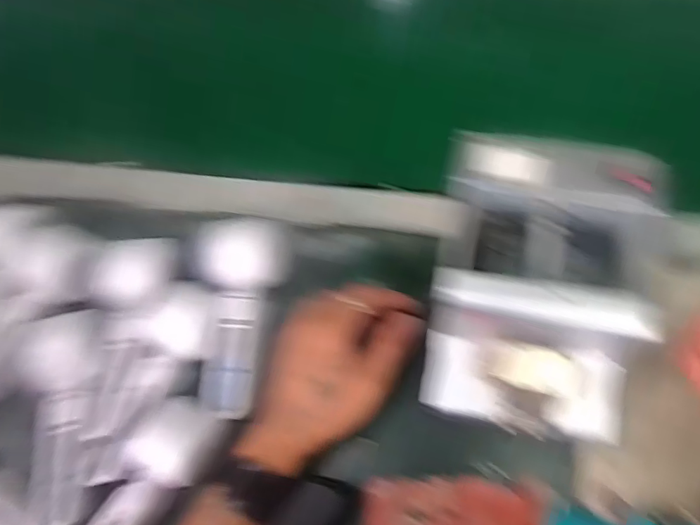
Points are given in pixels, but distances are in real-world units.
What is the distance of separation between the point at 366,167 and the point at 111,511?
0.60 meters

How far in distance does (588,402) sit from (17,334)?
1.495 ft

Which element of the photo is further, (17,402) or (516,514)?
(17,402)

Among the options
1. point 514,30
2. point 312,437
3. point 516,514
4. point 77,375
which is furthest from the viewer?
point 514,30

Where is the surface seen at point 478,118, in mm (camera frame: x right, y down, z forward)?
(150, -166, 630)

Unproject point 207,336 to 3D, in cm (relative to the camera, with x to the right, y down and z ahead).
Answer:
(-11.5, 6.1, 45.4)

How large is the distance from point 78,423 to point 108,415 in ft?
0.08

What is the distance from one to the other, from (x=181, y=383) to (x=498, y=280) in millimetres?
271

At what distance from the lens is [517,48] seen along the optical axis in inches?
23.47

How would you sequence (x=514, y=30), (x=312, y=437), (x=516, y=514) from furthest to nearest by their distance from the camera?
(x=514, y=30)
(x=312, y=437)
(x=516, y=514)

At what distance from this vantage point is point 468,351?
0.38m

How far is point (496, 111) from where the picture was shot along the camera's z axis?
627 millimetres

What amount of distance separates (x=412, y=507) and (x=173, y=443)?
18.7 centimetres

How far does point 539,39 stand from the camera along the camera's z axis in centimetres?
59.0

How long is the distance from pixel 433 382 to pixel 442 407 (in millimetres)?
19

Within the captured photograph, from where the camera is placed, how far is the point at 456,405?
370 millimetres

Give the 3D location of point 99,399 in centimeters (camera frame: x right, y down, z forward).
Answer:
(-19.9, 11.0, 44.7)

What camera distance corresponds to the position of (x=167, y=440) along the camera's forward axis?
1.379ft

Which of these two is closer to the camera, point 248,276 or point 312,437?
point 312,437

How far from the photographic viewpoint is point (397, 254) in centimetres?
49.2

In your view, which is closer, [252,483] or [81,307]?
[252,483]

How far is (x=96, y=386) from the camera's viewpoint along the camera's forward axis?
1.480 feet

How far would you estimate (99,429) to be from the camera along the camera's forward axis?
441mm
